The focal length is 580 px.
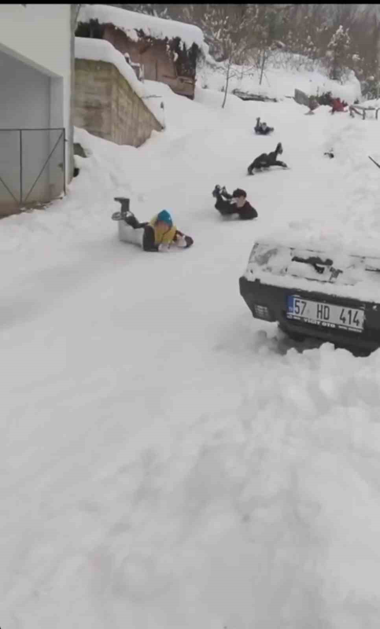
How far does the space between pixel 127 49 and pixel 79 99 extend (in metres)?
14.6

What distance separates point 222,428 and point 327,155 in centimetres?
1490

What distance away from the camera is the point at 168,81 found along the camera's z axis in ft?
98.8

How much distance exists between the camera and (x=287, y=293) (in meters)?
4.02

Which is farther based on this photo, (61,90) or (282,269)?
(61,90)

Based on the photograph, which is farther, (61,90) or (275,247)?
(61,90)

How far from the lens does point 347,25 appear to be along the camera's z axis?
59.2 meters

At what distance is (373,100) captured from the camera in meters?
37.6

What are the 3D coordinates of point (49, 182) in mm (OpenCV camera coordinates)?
(-3159, -2982, 13023)

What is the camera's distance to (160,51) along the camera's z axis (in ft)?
97.3

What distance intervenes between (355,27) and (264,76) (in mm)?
20587

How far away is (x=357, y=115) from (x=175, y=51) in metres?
9.90

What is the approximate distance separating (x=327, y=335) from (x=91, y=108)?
1356 cm

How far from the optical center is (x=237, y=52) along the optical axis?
38375 millimetres

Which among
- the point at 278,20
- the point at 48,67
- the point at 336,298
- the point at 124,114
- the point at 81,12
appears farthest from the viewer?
the point at 278,20

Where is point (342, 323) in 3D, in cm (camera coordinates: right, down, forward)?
(101, 6, 383)

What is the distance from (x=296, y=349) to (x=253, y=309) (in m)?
0.43

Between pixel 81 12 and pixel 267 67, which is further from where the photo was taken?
pixel 267 67

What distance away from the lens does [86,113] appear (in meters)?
15.8

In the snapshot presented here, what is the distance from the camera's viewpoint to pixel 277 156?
52.4 feet

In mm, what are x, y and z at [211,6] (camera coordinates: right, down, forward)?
(1549, -22244, 41781)

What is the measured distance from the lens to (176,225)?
1090cm

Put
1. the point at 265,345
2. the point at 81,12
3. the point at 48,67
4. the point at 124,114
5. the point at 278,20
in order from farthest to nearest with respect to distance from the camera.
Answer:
the point at 278,20 → the point at 81,12 → the point at 124,114 → the point at 48,67 → the point at 265,345
